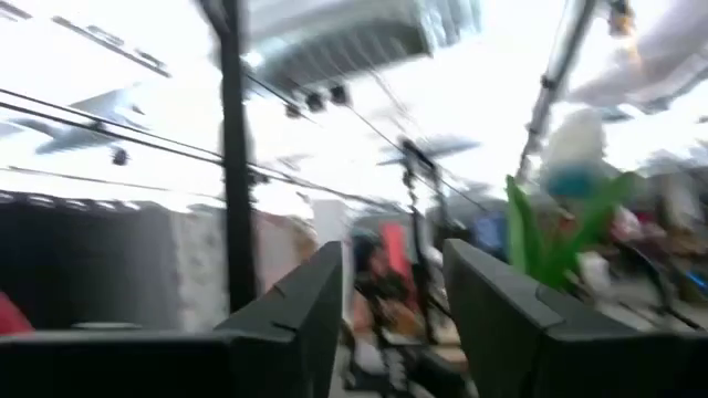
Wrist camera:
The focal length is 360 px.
Question: How far does point (382, 216) lie from the point of view of this shot in meters? Format: JSON
Answer: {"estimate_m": 5.80}

Question: Point (542, 316) from point (83, 43), distance in meters? Format: JSON
Answer: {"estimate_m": 2.85}

Question: Which one is less deep in the scene, point (497, 324) or point (83, 43)? Format: JSON
Answer: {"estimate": "point (497, 324)"}

Question: Is the distance from the camera to point (542, 316) smaller than the distance from the camera to point (381, 48)? Format: JSON
Answer: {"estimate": true}

